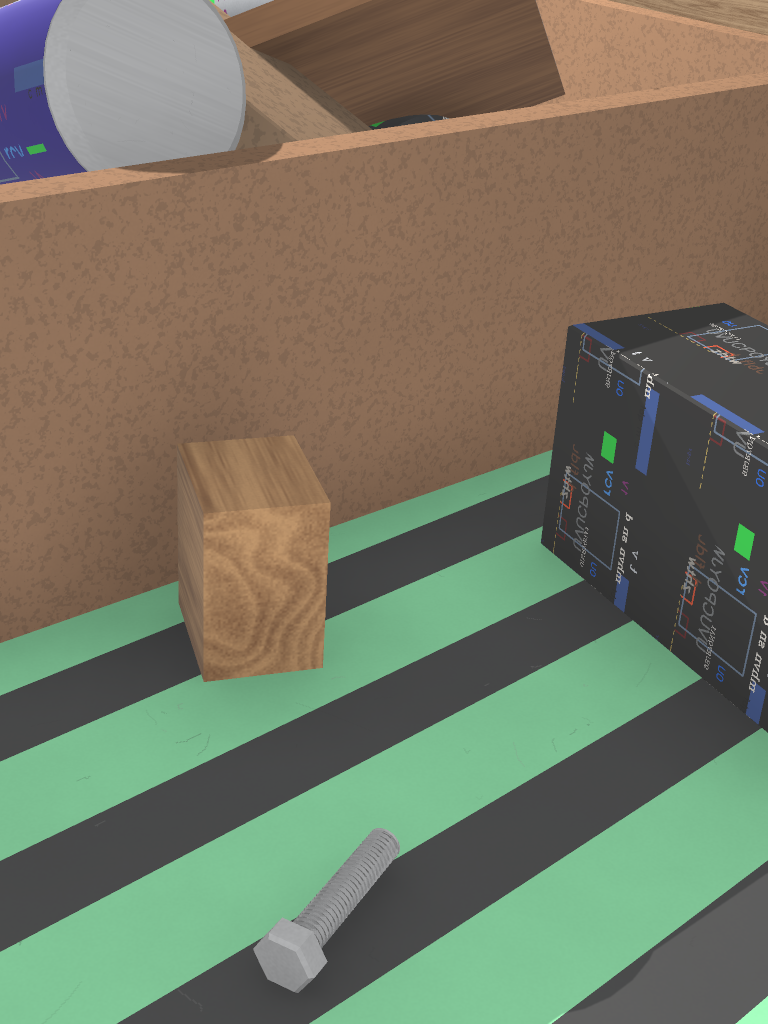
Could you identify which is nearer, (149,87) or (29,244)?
(29,244)

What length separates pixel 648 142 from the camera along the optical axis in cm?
48.5

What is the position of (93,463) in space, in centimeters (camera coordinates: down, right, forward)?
(-1.3, -7.8, 38.7)

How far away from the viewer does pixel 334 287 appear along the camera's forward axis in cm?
41.9

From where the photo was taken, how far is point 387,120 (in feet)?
1.998

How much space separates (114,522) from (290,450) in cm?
5.4

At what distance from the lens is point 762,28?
3019 mm

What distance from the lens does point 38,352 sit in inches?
14.27

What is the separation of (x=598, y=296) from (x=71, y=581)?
8.32 inches

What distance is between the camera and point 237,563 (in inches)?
14.43

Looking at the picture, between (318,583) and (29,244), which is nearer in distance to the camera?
(29,244)

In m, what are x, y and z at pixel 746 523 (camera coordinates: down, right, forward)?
(0.003, 0.092, 0.367)

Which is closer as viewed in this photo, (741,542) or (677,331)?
(741,542)

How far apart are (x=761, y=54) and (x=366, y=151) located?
0.854ft

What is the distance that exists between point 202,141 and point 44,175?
0.047 metres

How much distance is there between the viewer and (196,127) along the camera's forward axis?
0.418 m

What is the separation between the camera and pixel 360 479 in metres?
0.459

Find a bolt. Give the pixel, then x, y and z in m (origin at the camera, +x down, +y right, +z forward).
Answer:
[323,915], at (0.082, -0.012, 0.295)
